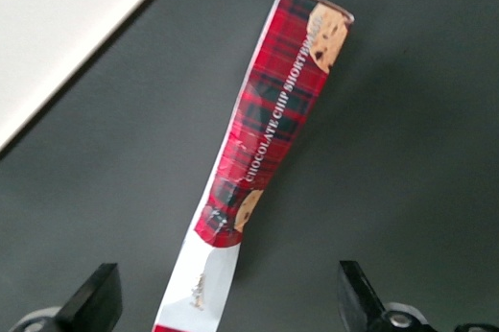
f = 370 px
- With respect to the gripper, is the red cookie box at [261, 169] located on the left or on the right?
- right
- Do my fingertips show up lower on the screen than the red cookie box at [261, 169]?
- yes
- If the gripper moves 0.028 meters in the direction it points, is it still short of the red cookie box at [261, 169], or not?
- yes
